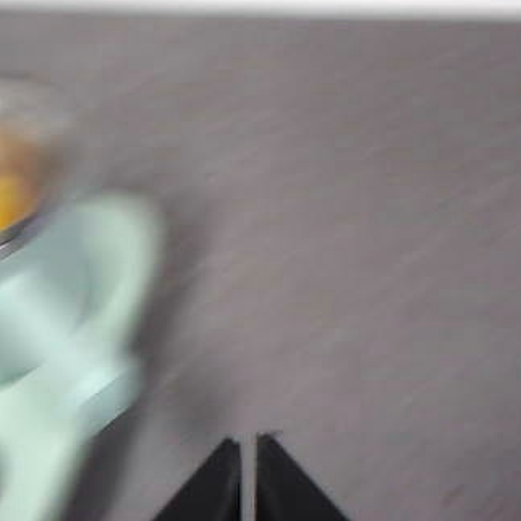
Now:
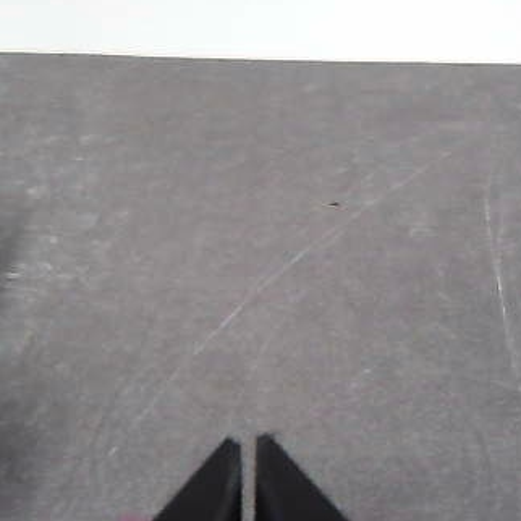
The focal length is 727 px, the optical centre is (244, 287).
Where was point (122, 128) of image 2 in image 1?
[285, 106]
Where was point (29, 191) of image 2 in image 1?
[216, 177]
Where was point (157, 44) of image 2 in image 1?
[316, 2]
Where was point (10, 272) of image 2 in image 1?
[208, 257]
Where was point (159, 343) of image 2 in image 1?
[313, 327]
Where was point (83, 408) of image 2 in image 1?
[263, 375]
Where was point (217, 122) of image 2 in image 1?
[365, 99]
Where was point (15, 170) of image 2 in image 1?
[203, 154]
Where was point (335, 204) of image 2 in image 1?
[458, 199]
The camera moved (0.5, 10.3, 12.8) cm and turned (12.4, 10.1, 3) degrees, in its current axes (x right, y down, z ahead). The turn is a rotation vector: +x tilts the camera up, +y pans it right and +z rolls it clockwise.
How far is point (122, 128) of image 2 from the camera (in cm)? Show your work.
In image 1: (285, 106)
Lens distortion: small
Corrected for the turn = (285, 106) rotated by (-12.4, -10.1, -3) degrees = (151, 268)
Disparity in y = 268 - 128 = 140 px
Pixels from centre = 268 - 287 = -19 px
Depth = (focal length * move down - pixels from centre * move ahead) / disparity = (727 * 10.3 - (-19) * 12.8) / 140 = (7488.1 - (-243.2)) / 140 = 7731.3 / 140 = 55.2 cm
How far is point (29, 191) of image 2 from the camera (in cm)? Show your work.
In image 1: (216, 177)
Lens distortion: small
Corrected for the turn = (216, 177) rotated by (-12.4, -10.1, -3) degrees = (84, 340)
Disparity in y = 340 - 191 = 149 px
Pixels from centre = 340 - 287 = 53 px
Depth = (focal length * move down - pixels from centre * move ahead) / disparity = (727 * 10.3 - 53 * 12.8) / 149 = (7488.1 - 678.4) / 149 = 6809.7 / 149 = 45.7 cm
